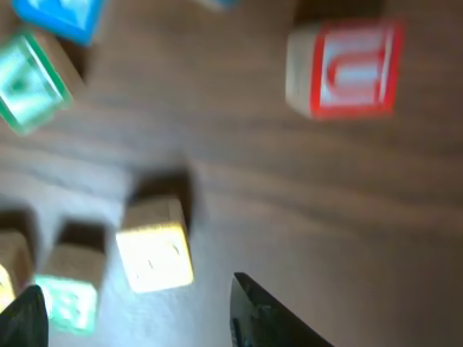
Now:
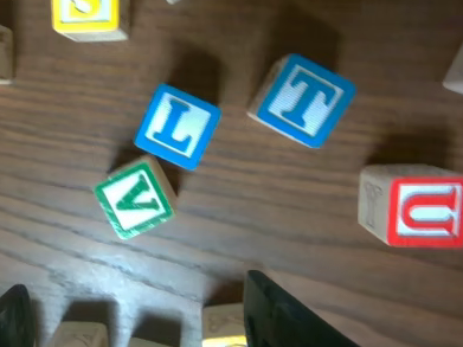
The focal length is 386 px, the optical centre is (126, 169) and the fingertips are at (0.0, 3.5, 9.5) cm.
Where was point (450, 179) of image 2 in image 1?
[379, 30]
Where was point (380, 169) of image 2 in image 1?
[308, 30]
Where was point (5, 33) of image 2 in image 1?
out of view
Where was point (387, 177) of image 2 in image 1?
[313, 37]
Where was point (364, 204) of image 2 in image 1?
[290, 76]
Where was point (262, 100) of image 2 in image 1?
out of view
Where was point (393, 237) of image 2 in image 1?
[316, 109]
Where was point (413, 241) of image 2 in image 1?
[337, 111]
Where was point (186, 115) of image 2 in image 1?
out of view
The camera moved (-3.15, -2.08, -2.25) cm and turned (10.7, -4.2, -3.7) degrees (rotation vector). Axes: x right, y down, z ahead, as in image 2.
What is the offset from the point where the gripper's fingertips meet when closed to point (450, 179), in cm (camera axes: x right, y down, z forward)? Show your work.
In image 1: (379, 30)
Lens distortion: small
Without the rotation = (379, 30) rotated by (-10.7, 4.2, 3.7) degrees = (415, 119)
Shift in y = 119 − 179 = -60 px
Pixels from centre = 119 − 169 = -50 px
Depth = (focal length × move down − pixels from centre × move ahead) / shift = (386 × (-2.08) − (-50) × (-2.25)) / (-60) = (-802.88 − 112.5) / (-60) = -915.38 / (-60) = 15.3 cm
Right of the camera ≈ 13.1 cm
Down from the camera ≈ 0.4 cm
Offset = (right, down, depth) − fingertips = (13.1, 0.4, 15.3) − (0.0, 3.5, 9.5) = (13.1, -3.1, 5.8) cm
Would the fingertips close on that exact spot? no
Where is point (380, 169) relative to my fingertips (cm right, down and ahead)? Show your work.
In image 1: (308, 30)
Lens distortion: small
Without the rotation = (308, 30) rotated by (-10.7, 4.2, 3.7) degrees = (341, 116)
Shift in y = 116 − 169 = -53 px
Pixels from centre = 116 − 169 = -53 px
Depth = (focal length × move down − pixels from centre × move ahead) / shift = (386 × (-2.08) − (-53) × (-2.25)) / (-53) = (-802.88 − 119.25) / (-53) = -922.13 / (-53) = 17.4 cm
Right of the camera ≈ 11.6 cm
Down from the camera ≈ 0.0 cm
Offset = (right, down, depth) − fingertips = (11.6, 0.0, 17.4) − (0.0, 3.5, 9.5) = (11.6, -3.5, 7.9) cm
Would the fingertips close on that exact spot? no
